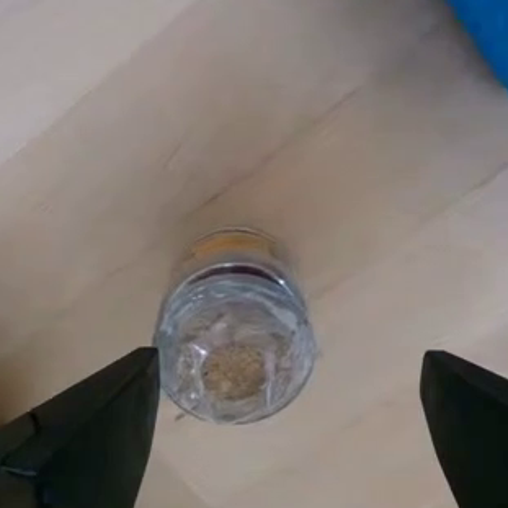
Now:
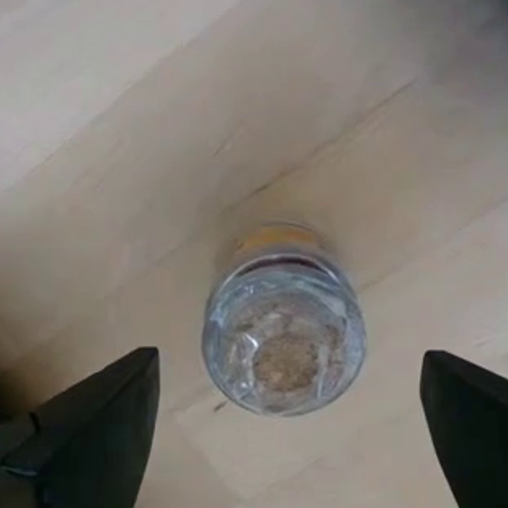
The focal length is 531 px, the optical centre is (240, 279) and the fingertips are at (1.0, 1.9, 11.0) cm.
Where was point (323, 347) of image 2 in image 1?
[269, 355]
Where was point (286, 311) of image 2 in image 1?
[233, 320]
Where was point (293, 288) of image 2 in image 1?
[241, 297]
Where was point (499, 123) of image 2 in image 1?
[443, 128]
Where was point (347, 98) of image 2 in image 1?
[296, 105]
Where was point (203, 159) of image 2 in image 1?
[157, 168]
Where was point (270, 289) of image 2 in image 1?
[218, 299]
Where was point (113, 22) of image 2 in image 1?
[64, 30]
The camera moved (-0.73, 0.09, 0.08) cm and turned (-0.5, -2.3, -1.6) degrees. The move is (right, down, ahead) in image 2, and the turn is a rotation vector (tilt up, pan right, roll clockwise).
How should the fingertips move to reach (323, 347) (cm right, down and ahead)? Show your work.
Match in image 1: (269, 355)
Lens distortion: small
Without the rotation = (269, 355) rotated by (0.5, 2.3, 1.6) degrees = (288, 352)
Shift in x = 288 - 323 = -35 px
Pixels from centre = 288 - 240 = 48 px
Depth = (focal length × move right - pixels from centre × move ahead) / shift = (531 × (-0.73) - 48 × 0.08) / (-35) = (-387.63 - 3.84) / (-35) = -391.47 / (-35) = 11.2 cm
Right of the camera = (x - centre x) × depth / focal length = (323 - 240) × 11.2 / 531 = 1.8 cm
Down from the camera = (y - centre y) × depth / focal length = (347 - 279) × 11.2 / 531 = 1.4 cm
From the fingertips = (right, down, depth) - fingertips = (1.8, 1.4, 11.2) - (1.0, 1.9, 11.0) = (0.8, -0.5, 0.2) cm
Between the fingers? yes
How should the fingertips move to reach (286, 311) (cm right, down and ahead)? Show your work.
Match in image 1: (233, 320)
Lens distortion: small
Without the rotation = (233, 320) rotated by (0.5, 2.3, 1.6) degrees = (253, 315)
Shift in x = 253 - 286 = -33 px
Pixels from centre = 253 - 240 = 13 px
Depth = (focal length × move right - pixels from centre × move ahead) / shift = (531 × (-0.73) - 13 × 0.08) / (-33) = (-387.63 - 1.04) / (-33) = -388.67 / (-33) = 11.8 cm
Right of the camera = (x - centre x) × depth / focal length = (286 - 240) × 11.8 / 531 = 1.0 cm
Down from the camera = (y - centre y) × depth / focal length = (311 - 279) × 11.8 / 531 = 0.7 cm
From the fingertips = (right, down, depth) - fingertips = (1.0, 0.7, 11.8) - (1.0, 1.9, 11.0) = (0.0, -1.2, 0.8) cm
Between the fingers? maybe
